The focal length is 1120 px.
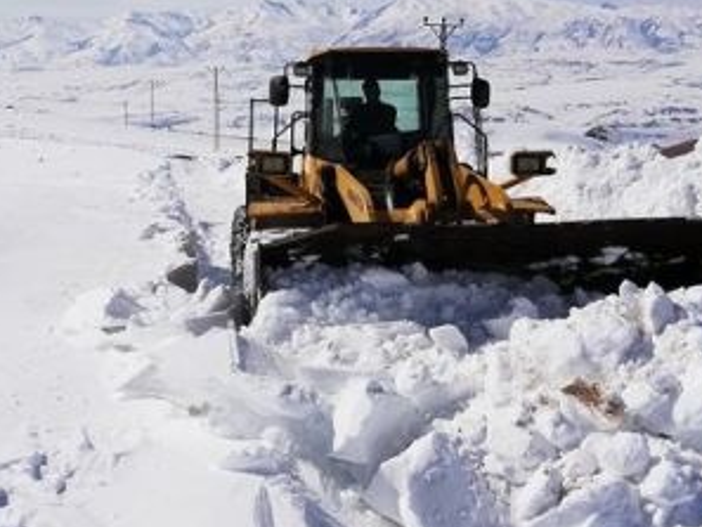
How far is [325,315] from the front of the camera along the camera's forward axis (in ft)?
22.3

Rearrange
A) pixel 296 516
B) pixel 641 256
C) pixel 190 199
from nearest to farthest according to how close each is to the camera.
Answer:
1. pixel 296 516
2. pixel 641 256
3. pixel 190 199

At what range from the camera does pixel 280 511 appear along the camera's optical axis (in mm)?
4701

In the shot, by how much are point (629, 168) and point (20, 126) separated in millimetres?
45212

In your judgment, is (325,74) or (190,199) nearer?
(325,74)

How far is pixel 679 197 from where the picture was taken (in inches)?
562

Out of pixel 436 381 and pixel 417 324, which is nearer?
pixel 436 381

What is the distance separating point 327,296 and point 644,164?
1042 centimetres

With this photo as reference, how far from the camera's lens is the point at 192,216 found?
18.0 m

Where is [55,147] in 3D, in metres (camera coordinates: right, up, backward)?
(-9.06, 3.55, -34.09)

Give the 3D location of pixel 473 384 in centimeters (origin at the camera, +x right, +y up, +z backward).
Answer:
(58, -57, -536)

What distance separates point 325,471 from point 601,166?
12.3 metres

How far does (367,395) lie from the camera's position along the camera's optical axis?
501 cm

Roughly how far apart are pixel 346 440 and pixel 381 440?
0.18 m

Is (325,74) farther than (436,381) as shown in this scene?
Yes

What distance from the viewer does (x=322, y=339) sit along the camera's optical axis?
21.4 feet

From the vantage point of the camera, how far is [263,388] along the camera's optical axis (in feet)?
18.2

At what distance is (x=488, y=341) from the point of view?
21.8 ft

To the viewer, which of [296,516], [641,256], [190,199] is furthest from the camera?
[190,199]

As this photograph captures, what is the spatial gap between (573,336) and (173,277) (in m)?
5.45

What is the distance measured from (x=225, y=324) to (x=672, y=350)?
3627mm

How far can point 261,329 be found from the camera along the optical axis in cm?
662

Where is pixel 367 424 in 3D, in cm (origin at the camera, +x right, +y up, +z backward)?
(7, -71, -497)
